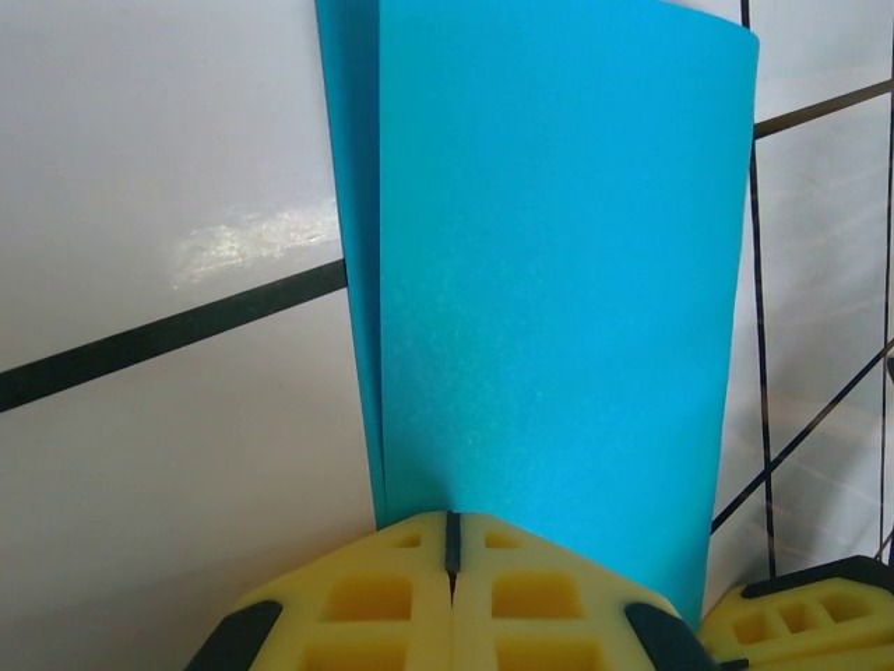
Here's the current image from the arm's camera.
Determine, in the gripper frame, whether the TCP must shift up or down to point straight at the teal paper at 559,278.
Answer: In the end effector's frame, the vertical direction toward the teal paper at 559,278 is up.
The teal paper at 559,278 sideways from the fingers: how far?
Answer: Roughly 2.0 centimeters to the right for the teal paper at 559,278.
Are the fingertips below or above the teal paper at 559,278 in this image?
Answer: The fingertips appear below the teal paper at 559,278 in the image.
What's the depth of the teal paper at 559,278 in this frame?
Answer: About 10.2 centimeters from the camera.
